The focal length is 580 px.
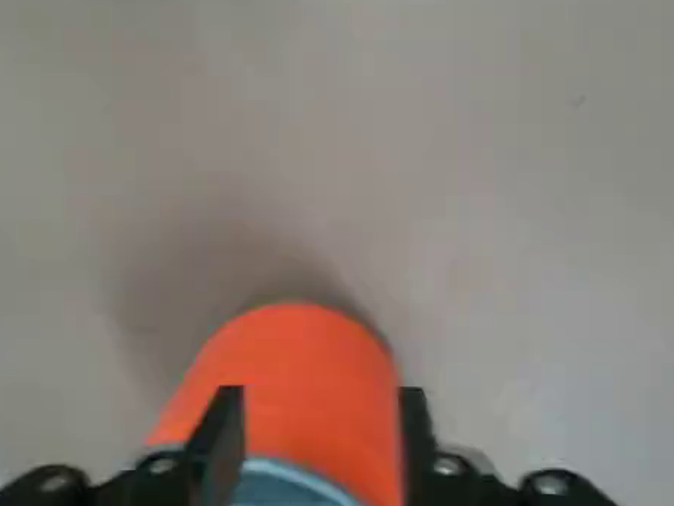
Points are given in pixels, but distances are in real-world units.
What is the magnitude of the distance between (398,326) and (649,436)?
9.45 inches

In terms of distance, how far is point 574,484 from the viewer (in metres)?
0.101

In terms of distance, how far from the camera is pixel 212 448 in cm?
12.1

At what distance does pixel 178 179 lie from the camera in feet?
1.498

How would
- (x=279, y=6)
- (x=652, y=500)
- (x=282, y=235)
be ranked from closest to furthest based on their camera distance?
(x=279, y=6)
(x=282, y=235)
(x=652, y=500)

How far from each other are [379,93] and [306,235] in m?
0.124

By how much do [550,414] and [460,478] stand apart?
1.417 feet

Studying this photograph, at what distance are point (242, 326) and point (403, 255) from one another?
0.450 feet

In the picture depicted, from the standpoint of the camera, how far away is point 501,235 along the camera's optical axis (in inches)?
18.02

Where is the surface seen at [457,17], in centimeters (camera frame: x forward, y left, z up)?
(41.5, -8.8, 17.4)

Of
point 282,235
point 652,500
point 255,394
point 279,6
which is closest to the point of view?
point 255,394

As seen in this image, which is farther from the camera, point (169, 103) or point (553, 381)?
point (553, 381)

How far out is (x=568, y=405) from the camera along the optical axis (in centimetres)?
49.2

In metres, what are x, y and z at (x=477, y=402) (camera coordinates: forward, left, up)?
(0.496, -0.120, -0.127)

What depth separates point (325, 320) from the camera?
44.3 centimetres

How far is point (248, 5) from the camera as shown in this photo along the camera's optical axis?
420 mm

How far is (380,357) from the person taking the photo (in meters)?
0.436

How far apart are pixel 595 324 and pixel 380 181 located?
0.214 metres

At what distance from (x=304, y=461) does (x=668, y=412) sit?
356 mm

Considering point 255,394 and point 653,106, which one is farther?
point 653,106

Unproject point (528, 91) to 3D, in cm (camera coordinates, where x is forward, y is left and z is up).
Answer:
(42.7, -14.5, 12.2)

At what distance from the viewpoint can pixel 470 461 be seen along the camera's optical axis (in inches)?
4.54

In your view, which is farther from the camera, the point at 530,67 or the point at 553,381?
the point at 553,381
